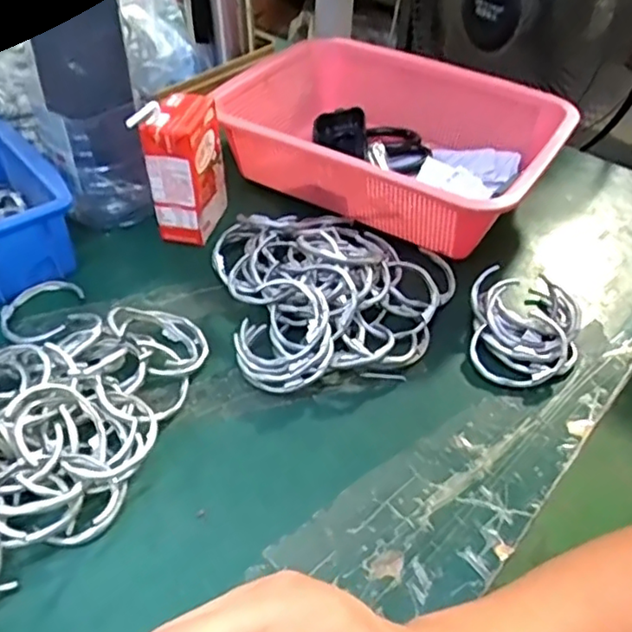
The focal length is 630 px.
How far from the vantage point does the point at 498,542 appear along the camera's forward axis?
1.194ft

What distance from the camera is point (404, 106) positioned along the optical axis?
67.3 cm

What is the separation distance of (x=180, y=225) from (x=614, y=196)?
16.17 inches

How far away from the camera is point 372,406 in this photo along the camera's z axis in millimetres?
432

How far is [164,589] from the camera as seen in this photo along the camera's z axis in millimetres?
341

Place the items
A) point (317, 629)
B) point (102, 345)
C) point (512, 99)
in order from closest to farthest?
point (317, 629)
point (102, 345)
point (512, 99)

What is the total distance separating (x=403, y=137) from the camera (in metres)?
0.650

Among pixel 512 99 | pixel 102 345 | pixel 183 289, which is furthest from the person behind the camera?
pixel 512 99

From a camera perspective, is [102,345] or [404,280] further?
[404,280]

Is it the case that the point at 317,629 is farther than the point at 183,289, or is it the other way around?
the point at 183,289

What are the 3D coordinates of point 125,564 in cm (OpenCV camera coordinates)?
(-10.4, 13.6, 34.8)

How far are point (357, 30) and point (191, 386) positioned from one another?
1.993 m

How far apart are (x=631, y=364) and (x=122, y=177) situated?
44.5 centimetres

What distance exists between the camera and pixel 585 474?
1096mm

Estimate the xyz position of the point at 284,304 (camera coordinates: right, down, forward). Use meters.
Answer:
(-0.023, -0.009, 0.466)

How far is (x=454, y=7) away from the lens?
803mm

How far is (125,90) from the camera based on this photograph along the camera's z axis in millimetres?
530

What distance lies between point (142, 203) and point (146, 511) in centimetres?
30.5

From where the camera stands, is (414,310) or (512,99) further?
(512,99)

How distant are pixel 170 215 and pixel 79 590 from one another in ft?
0.991

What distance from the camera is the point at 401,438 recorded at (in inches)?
16.37

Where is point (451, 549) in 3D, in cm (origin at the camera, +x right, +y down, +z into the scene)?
(7.7, 13.3, 36.1)

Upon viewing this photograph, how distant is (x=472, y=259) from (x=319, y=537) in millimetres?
293
